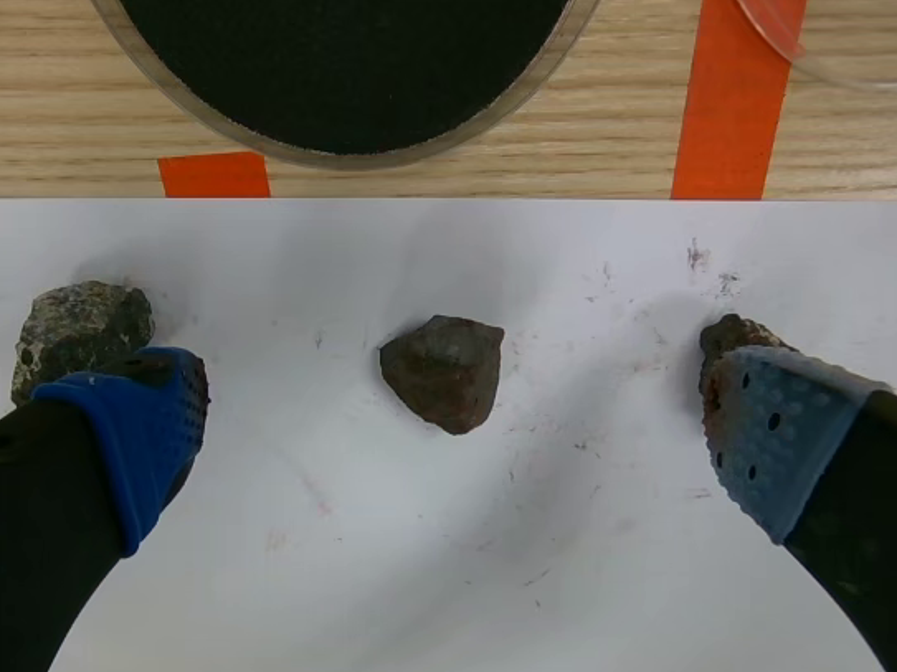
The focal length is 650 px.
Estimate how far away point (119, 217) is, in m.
0.126
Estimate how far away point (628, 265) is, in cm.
13.8
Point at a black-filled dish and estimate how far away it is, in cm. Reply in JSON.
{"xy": [346, 52], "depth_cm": 11.4}
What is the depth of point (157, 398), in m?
0.094
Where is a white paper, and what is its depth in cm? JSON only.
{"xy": [412, 615], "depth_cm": 17.4}
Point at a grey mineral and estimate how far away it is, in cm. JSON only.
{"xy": [81, 322], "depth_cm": 11.8}
